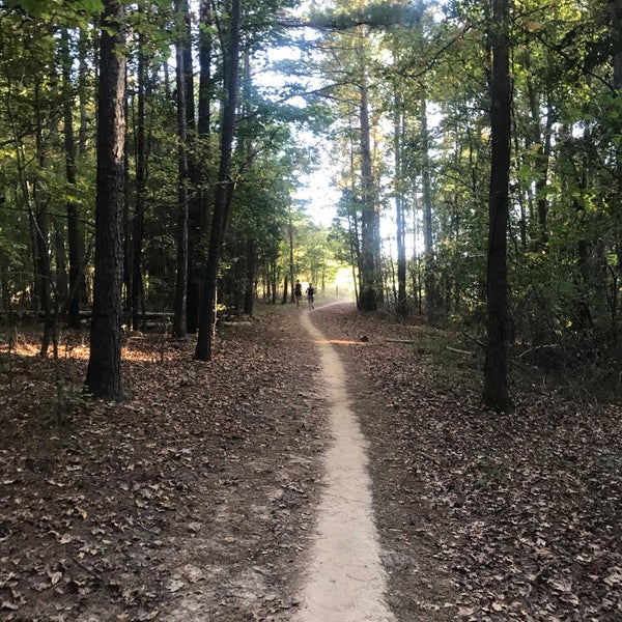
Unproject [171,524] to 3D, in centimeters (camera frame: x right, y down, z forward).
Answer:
(-149, 227, 533)

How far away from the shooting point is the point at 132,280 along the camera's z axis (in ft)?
49.4

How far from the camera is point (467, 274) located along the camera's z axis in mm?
13875

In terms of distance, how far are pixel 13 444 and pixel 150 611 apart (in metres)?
3.23

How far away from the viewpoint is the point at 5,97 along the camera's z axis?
9.49 meters

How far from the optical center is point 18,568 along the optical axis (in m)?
4.12

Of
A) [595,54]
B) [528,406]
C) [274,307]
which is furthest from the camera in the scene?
[274,307]

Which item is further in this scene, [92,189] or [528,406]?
[92,189]

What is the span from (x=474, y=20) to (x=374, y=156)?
22409 mm

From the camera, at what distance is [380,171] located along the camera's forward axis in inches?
1010

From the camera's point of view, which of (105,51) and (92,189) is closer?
(105,51)

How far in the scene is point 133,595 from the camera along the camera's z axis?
13.6 ft

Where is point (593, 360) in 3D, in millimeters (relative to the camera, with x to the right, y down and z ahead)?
(6967, 1214, 12320)

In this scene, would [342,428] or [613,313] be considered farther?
[613,313]

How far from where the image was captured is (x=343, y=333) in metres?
21.6

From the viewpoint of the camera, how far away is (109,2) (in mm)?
7582

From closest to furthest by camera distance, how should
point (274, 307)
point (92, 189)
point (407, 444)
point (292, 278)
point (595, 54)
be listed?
1. point (595, 54)
2. point (407, 444)
3. point (92, 189)
4. point (274, 307)
5. point (292, 278)

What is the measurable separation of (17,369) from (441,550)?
8.23 metres

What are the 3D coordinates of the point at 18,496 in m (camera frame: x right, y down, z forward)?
(-2.97, 1.88, 5.06)

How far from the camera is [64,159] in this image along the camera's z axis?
48.6 ft

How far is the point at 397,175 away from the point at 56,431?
17.6 meters

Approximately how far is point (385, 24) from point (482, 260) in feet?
22.8

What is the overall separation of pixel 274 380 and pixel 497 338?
203 inches
